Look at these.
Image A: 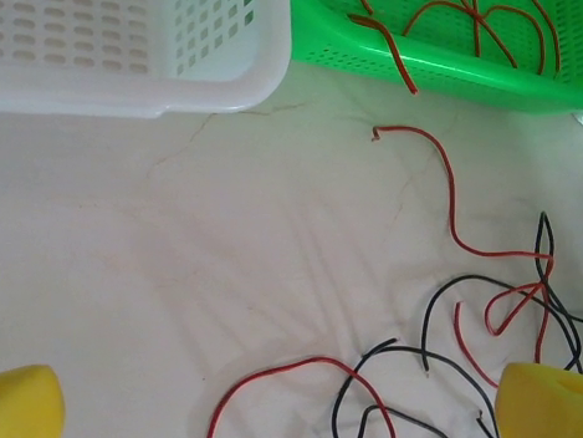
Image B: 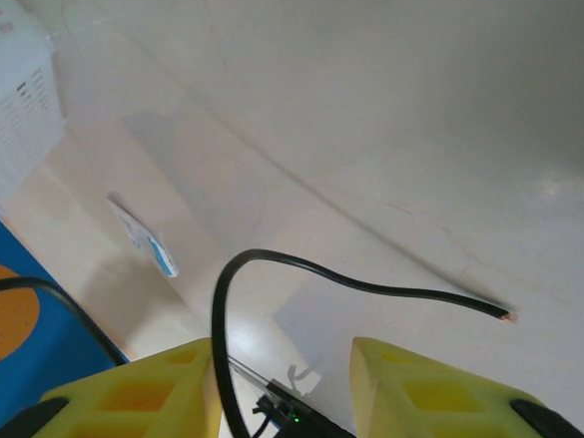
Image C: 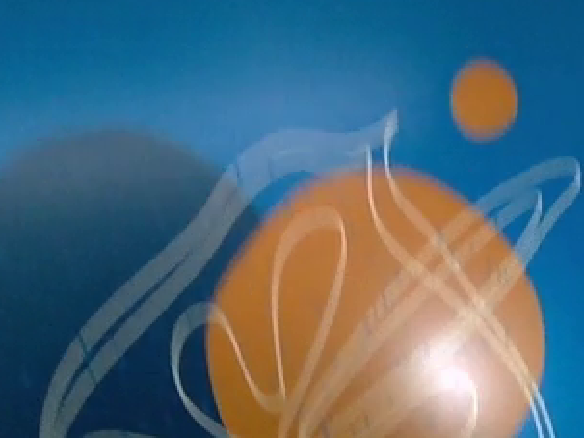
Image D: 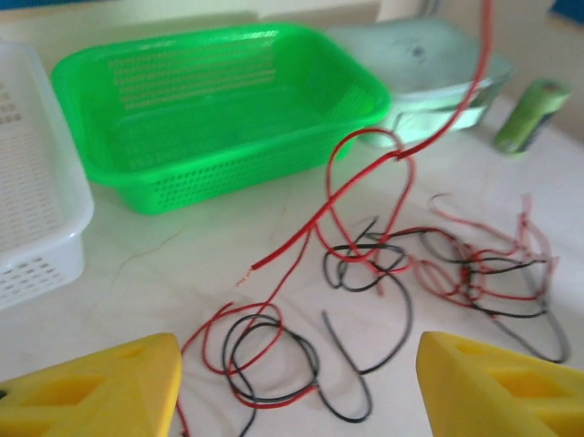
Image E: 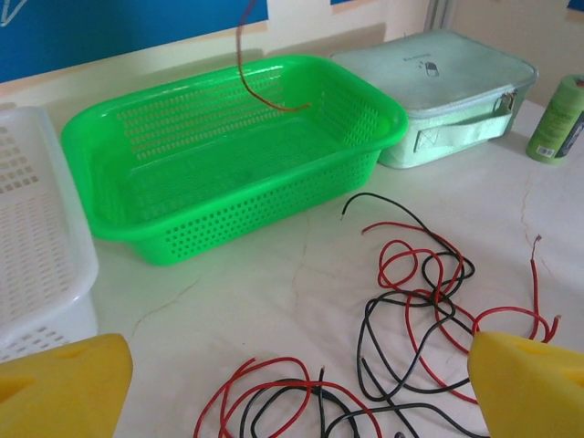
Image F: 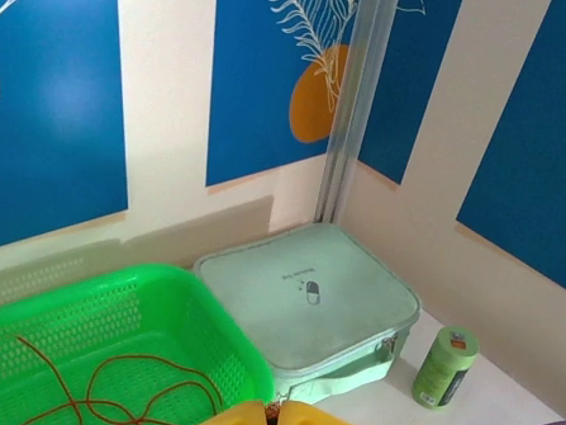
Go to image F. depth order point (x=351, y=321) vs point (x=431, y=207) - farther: Point (x=431, y=207).
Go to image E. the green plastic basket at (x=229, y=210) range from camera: 14 inches.
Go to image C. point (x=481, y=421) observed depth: 14 inches.
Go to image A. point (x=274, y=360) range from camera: 12 inches.
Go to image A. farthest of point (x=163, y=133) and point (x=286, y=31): Point (x=163, y=133).
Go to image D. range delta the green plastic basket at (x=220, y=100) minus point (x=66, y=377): 19 inches.
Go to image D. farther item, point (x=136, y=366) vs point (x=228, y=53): Point (x=228, y=53).
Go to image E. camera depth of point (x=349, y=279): 15 inches.
